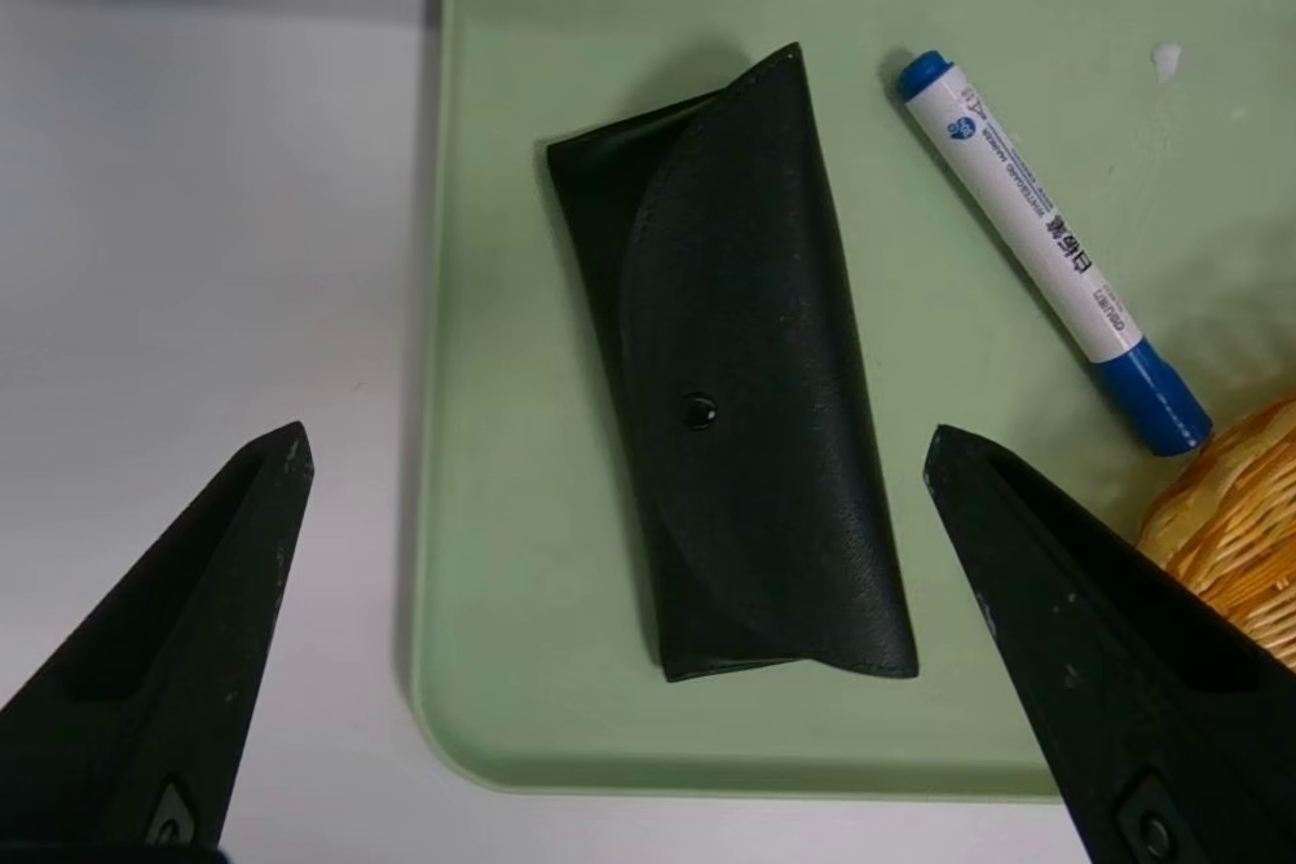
Can you tell how far the green tray at 1204,170 is from the camera in mm?
=> about 260 mm
how long the black pouch at 692,185 in real life
Report lengths in mm.
=> about 158 mm
Before the grasp: does the black pouch at 692,185 fit within a 150 mm grip aperture? Answer yes or no.
=> yes
Which is nearest the camera out of the black pouch at 692,185 and the white marker at 1147,389?
=> the black pouch
